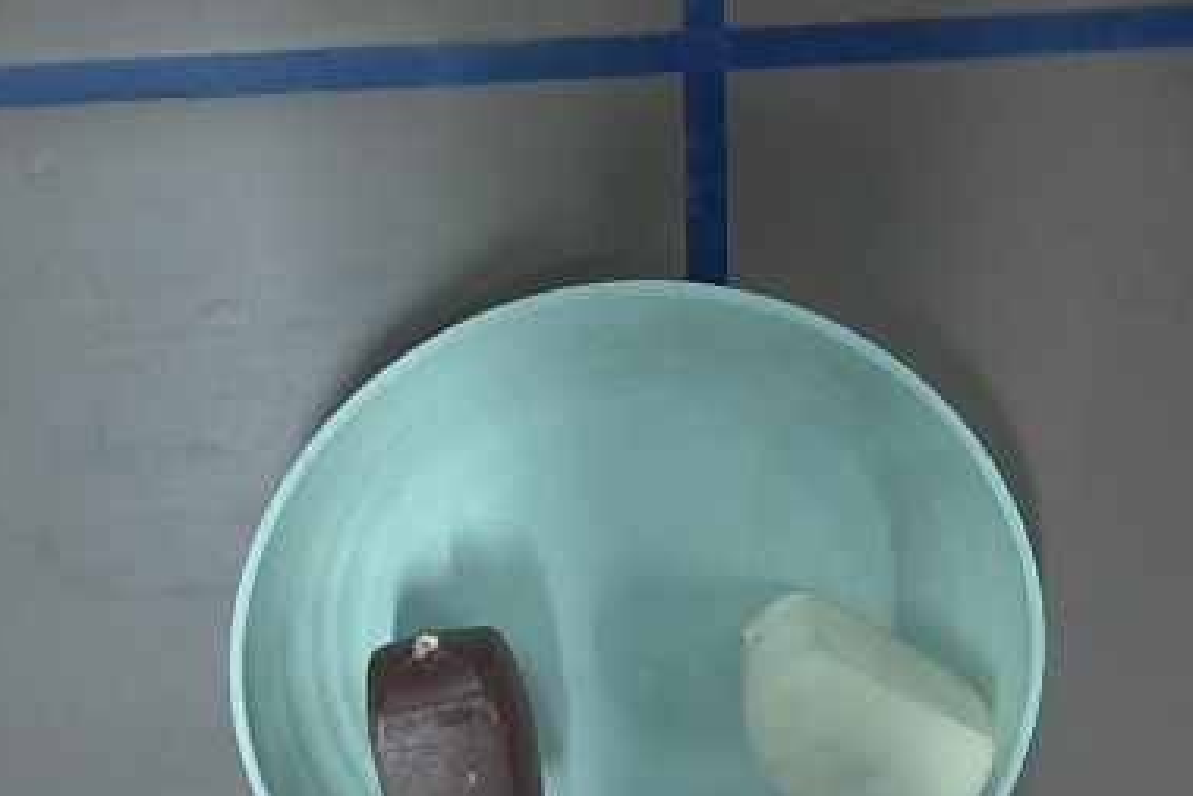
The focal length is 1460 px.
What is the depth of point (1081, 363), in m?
0.365
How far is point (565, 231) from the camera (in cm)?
35.1
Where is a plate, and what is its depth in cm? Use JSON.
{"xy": [599, 470], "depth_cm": 36.4}
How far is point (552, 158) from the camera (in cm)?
34.6
